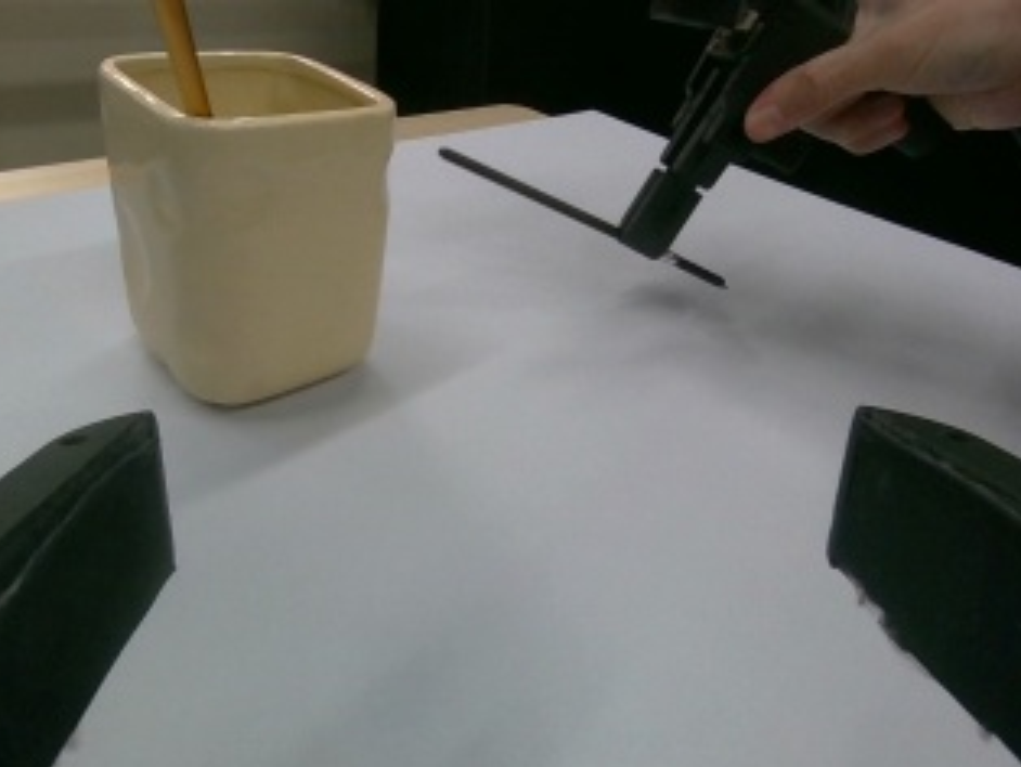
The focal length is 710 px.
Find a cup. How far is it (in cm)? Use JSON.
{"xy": [248, 186], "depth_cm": 21.4}
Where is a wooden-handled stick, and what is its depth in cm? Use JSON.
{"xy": [196, 95], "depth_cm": 20.1}
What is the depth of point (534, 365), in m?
0.322
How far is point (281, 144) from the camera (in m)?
0.213
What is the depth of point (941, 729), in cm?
19.9
